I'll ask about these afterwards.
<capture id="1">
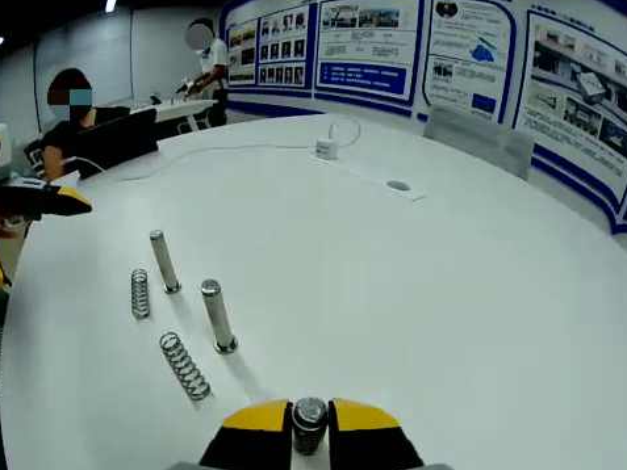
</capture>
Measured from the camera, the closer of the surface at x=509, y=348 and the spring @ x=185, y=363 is the spring @ x=185, y=363.
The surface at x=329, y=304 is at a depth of 8.6 inches.
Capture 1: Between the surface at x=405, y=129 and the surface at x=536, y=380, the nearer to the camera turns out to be the surface at x=536, y=380.
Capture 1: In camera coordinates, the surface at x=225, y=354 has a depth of 6.7 inches.
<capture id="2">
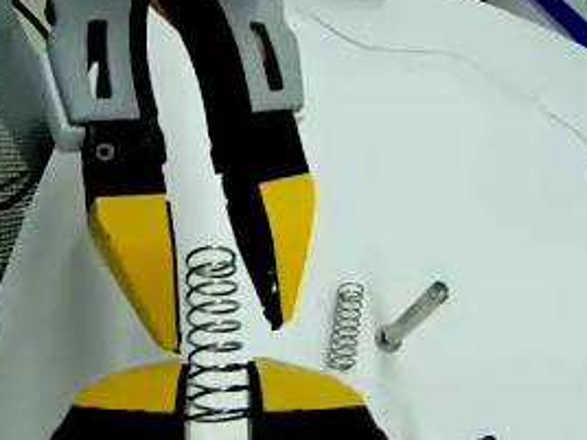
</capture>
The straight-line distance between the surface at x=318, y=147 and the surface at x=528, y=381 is 9.5 inches.
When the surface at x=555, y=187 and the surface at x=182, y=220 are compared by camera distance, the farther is the surface at x=555, y=187.
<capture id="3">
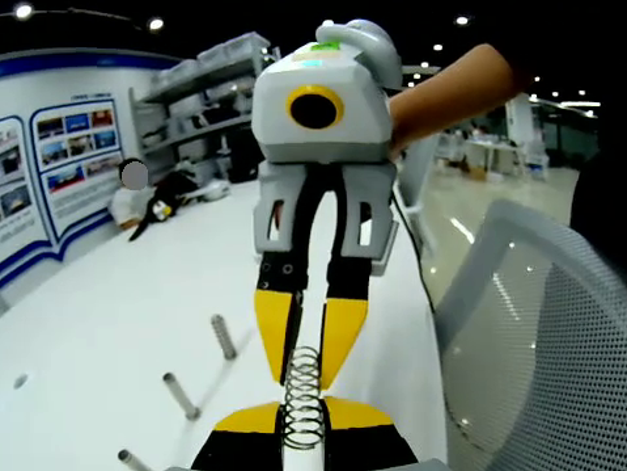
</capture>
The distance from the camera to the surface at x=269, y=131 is 5.7 inches.
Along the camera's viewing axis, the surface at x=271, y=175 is 6.6 inches out.
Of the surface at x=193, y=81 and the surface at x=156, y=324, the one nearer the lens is the surface at x=156, y=324.
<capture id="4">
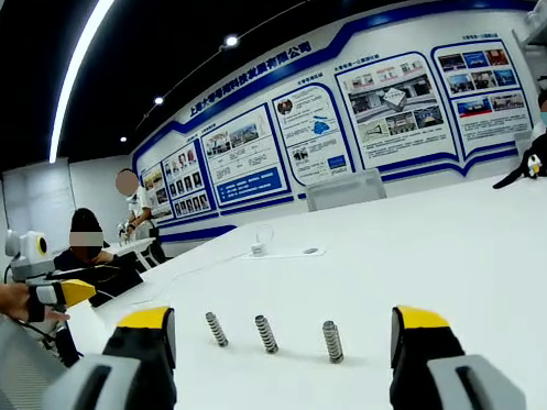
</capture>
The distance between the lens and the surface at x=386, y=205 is 35.0 inches.
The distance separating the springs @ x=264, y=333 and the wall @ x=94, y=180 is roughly 201.7 inches.
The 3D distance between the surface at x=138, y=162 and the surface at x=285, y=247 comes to 184.9 inches.
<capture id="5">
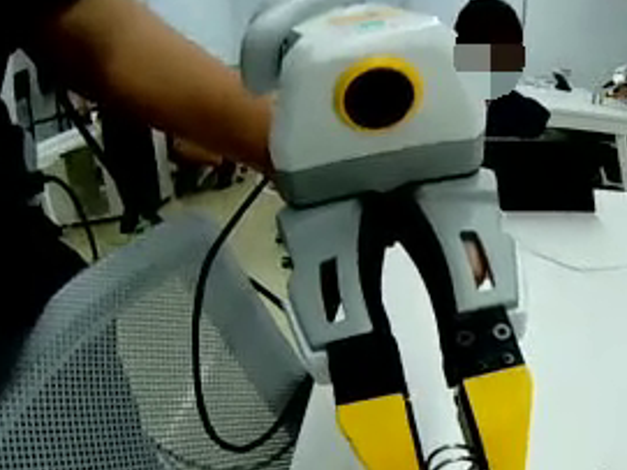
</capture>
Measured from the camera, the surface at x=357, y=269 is 6.8 inches away.
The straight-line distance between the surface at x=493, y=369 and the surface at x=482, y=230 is 2.0 inches.
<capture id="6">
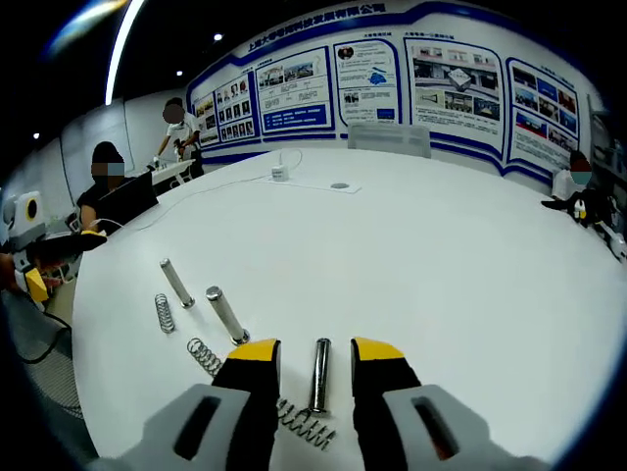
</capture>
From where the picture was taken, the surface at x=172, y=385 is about 4.2 inches away.
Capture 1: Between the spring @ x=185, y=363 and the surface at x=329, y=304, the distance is 4.7 inches.
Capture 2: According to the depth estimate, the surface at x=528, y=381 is 10.9 inches from the camera.
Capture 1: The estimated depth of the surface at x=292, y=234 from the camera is 11.9 inches.
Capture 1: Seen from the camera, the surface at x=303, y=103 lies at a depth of 116.6 inches.
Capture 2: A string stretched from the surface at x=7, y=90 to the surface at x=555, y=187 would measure 20.1 inches.
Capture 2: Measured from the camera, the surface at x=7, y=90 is 10.0 inches away.
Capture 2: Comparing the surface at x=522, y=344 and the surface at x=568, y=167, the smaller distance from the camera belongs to the surface at x=522, y=344.
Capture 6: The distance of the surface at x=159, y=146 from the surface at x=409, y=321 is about 198.8 inches.
